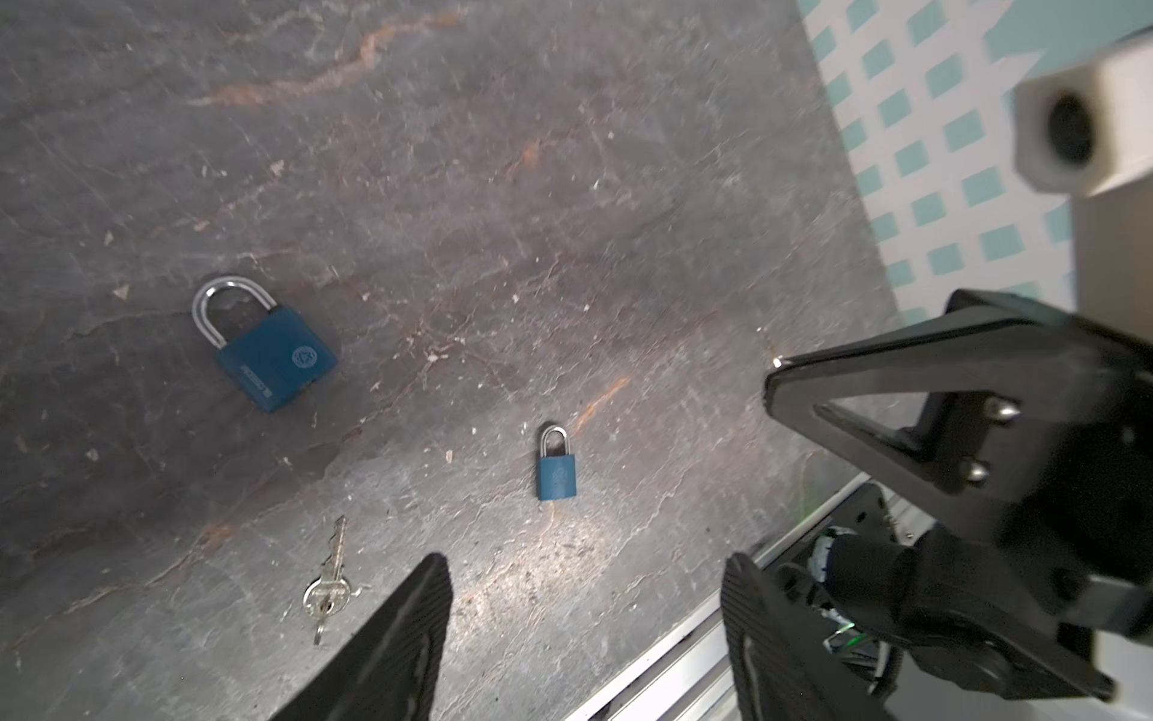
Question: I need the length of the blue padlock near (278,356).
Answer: 67 mm

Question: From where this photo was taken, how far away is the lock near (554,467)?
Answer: 251 mm

